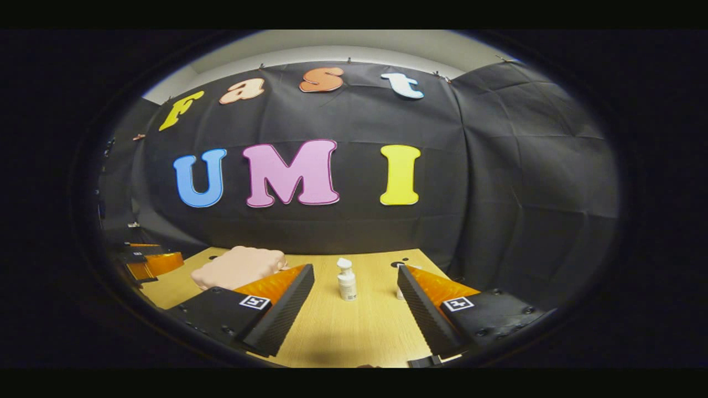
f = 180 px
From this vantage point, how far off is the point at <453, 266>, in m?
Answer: 0.799 m.
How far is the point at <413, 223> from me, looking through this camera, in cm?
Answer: 72.7 cm.
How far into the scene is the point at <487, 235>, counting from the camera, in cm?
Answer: 65.5 cm.
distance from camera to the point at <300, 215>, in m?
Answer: 0.662 m.
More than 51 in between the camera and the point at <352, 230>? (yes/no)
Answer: No.
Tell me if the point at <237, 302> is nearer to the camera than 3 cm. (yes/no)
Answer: No.
